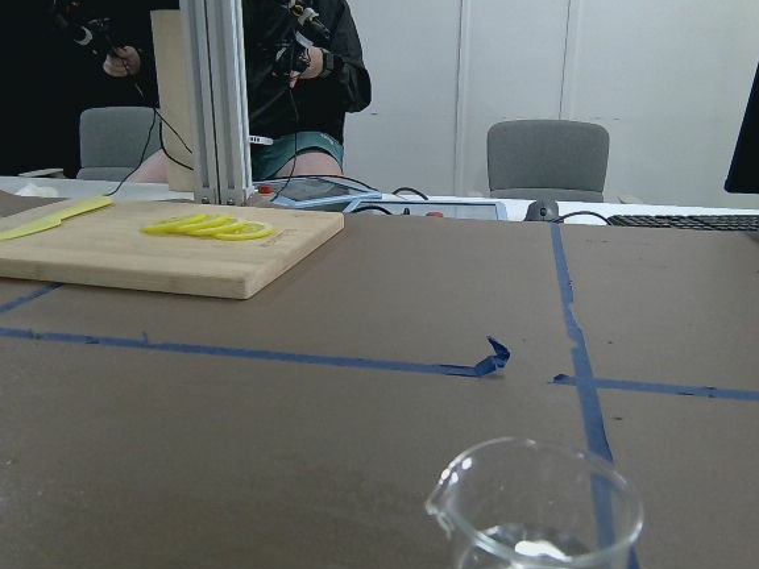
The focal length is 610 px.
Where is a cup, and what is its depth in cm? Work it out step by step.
Pixel: (531, 513)
Edges: (427, 511), (642, 511)
Span in pixels = 642 - 427 = 215 px
Real span: about 8.5 cm
Depth = focal length * real span / span in pixels = 610 * 8.5 / 215 = 24.1 cm
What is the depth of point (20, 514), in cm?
23.2
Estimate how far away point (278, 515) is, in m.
0.235
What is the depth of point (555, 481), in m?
0.259
